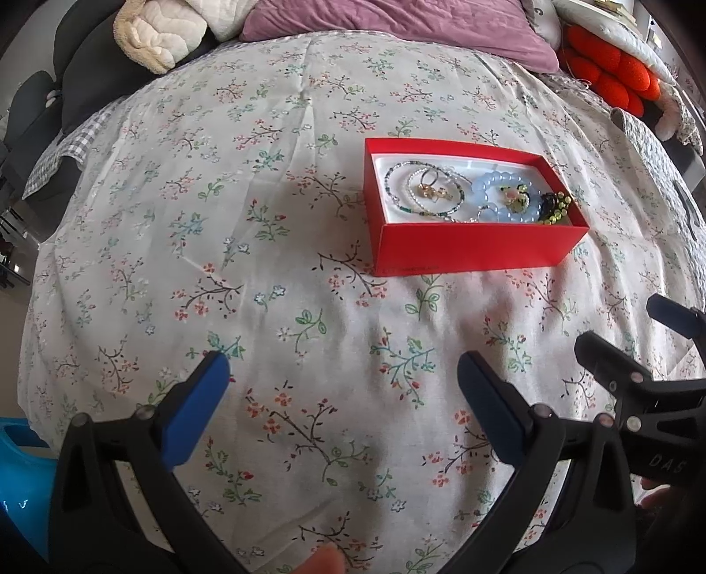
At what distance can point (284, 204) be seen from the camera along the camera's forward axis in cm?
23.0

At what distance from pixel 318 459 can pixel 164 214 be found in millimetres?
266

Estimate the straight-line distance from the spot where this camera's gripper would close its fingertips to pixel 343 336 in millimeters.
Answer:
50

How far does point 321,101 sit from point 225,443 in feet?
1.238

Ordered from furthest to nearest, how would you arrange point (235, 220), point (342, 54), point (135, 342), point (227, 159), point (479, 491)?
point (342, 54) > point (227, 159) > point (235, 220) > point (135, 342) > point (479, 491)

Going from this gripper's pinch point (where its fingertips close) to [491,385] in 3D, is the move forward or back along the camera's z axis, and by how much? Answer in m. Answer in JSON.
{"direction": "back", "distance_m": 0.050}

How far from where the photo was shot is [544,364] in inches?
6.15

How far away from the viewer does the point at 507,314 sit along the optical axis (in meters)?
0.178

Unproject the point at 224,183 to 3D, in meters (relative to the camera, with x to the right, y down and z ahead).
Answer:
(-0.118, -0.096, 0.246)

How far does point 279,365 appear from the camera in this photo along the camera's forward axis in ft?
0.559

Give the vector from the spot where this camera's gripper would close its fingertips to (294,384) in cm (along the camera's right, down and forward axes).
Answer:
(-3.0, 3.4, 3.3)

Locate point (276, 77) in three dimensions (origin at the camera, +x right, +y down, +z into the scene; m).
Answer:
(-0.097, -0.300, 0.317)

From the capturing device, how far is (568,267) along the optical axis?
0.191m

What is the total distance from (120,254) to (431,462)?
338 mm

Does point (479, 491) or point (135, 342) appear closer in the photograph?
point (479, 491)

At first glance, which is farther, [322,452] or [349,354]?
[349,354]

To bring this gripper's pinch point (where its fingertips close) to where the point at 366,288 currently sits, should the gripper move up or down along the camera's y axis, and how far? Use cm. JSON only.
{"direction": "up", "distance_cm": 2.7}

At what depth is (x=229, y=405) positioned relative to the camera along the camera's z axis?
0.155 metres

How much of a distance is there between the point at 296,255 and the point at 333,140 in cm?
15.1

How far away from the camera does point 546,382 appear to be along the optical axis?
149 millimetres

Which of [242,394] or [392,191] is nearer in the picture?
[242,394]

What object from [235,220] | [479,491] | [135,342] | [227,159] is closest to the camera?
[479,491]

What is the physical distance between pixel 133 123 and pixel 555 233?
2.163 ft

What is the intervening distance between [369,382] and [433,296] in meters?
0.078

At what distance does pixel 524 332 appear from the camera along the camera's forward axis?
0.171m

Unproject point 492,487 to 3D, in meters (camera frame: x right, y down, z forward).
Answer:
(0.099, 0.138, 0.118)

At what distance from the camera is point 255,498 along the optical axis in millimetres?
125
